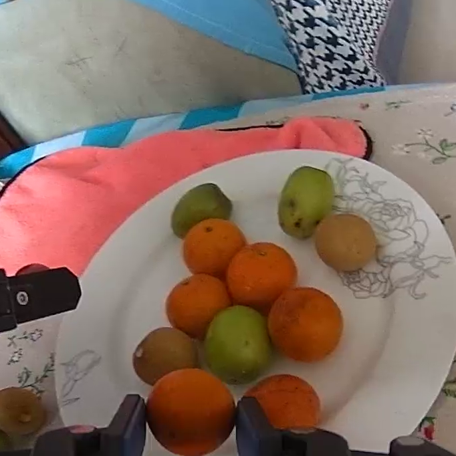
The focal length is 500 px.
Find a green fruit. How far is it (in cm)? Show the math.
Pixel: (307, 195)
Opposite edges: (294, 237), (317, 168)
Span in the image = sqrt((317 - 294)^2 + (237 - 168)^2) = 73 px
Actual span ≈ 3.7 cm
Depth = focal length * actual span / span in the image = 500 * 3.7 / 73 = 25.3 cm
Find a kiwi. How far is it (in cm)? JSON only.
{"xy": [166, 349], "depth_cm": 21.6}
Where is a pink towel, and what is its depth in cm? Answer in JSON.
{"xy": [66, 204], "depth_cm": 33.5}
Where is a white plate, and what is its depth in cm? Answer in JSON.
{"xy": [382, 379], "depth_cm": 18.8}
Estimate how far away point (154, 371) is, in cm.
21.7
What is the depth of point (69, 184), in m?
0.342
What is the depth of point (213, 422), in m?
0.134
